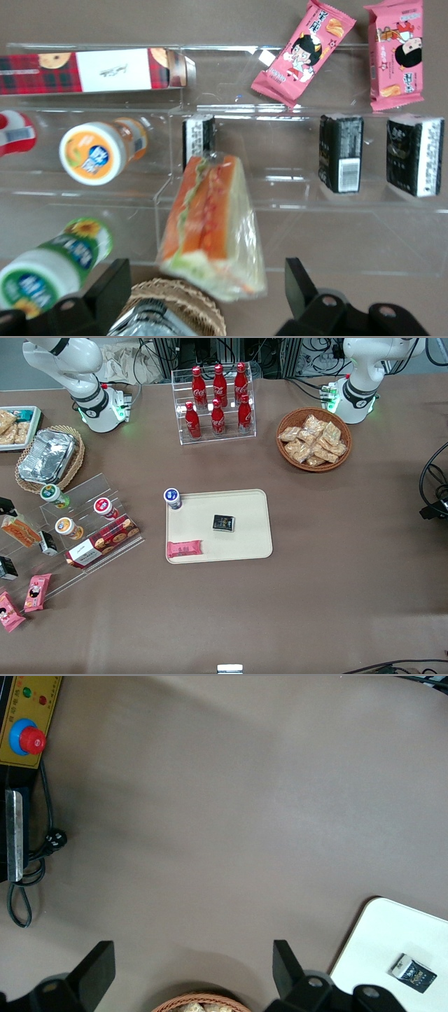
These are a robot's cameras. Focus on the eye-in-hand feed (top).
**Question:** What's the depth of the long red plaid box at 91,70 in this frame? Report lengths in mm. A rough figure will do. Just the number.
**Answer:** 274

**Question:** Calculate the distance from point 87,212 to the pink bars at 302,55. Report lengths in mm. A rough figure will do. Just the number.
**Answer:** 288

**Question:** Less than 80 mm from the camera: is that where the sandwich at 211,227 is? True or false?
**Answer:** false

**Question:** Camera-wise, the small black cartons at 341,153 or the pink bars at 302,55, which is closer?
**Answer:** small black cartons

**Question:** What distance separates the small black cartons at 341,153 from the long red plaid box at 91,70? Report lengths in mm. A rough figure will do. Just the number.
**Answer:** 261

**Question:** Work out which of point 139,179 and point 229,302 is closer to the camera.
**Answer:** point 139,179

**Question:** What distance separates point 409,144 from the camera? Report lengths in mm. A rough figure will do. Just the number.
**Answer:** 254

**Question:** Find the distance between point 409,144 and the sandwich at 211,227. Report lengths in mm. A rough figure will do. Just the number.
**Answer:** 210

